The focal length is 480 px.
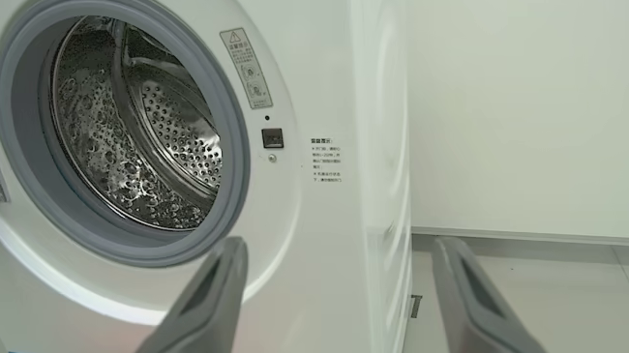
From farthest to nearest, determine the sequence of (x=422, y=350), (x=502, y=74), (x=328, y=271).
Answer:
(x=502, y=74) > (x=422, y=350) > (x=328, y=271)

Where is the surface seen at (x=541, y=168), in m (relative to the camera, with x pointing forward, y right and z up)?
(1.029, 0.489, 0.017)

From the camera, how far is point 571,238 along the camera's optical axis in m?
1.065

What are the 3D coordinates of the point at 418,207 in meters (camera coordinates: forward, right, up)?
(1.136, 0.248, -0.073)

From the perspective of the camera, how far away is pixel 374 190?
1.823 feet

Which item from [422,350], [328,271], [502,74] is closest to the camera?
[328,271]

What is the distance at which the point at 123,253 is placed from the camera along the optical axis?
617 millimetres

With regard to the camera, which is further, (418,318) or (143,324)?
(418,318)

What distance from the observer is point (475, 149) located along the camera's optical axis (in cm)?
105.3

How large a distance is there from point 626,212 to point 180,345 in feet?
3.828

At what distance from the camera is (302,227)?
0.519m

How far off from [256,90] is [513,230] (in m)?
0.813

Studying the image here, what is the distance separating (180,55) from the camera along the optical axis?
507 millimetres

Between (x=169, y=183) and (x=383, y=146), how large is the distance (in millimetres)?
526

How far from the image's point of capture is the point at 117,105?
3.119 ft

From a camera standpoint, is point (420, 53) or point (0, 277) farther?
point (420, 53)

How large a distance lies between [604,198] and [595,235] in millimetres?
90

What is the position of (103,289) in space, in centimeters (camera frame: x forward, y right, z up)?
(65.3, -29.5, -15.7)

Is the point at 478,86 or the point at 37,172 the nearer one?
the point at 37,172

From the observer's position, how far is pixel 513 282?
1066 mm

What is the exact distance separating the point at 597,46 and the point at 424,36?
0.325 meters

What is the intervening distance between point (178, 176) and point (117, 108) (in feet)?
0.557

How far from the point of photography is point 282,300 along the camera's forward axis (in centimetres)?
55.6
